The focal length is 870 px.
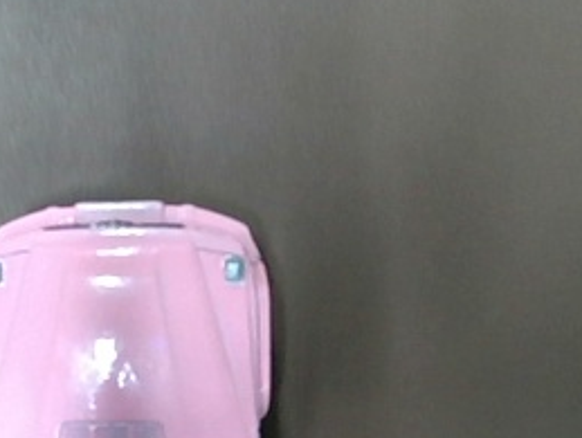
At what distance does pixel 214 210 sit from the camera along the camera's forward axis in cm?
16.4

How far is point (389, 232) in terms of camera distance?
0.169m

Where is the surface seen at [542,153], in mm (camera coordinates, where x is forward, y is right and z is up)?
(172, 47, 12)

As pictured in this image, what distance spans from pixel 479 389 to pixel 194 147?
7.2 centimetres

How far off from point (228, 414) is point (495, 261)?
6.3 cm

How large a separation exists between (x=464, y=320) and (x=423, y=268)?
0.013 meters

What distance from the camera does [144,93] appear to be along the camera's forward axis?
162 mm

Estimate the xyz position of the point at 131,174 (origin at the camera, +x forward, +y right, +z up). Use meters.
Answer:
(0.162, -0.030, 0.008)

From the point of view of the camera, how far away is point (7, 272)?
5.52 inches

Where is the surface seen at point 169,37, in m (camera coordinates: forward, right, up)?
(0.162, -0.023, 0.033)

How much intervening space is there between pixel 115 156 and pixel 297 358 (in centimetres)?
5.1

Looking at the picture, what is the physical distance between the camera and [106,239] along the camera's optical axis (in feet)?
0.465

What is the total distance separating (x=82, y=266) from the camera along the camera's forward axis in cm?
14.0

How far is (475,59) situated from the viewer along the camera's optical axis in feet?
0.559

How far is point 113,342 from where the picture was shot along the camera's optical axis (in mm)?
138

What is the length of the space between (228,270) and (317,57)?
0.046m

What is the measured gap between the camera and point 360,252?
16.8cm

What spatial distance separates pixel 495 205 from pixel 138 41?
0.074m
